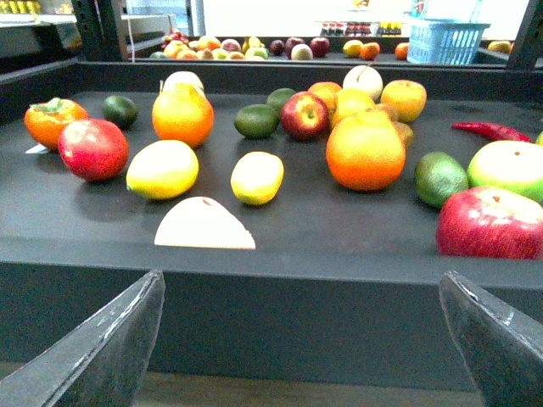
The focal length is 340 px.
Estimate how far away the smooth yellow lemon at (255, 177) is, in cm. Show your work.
True size ≈ 5.8 cm
Endpoints: (234, 167), (278, 189)
Size in the image = sqrt((278 - 234)^2 + (189 - 167)^2) = 49 px
Depth = focal length * true size / size in the image = 340 * 5.8 / 49 = 40.2 cm
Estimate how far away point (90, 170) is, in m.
0.42
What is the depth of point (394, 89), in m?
0.66
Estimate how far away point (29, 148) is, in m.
0.54
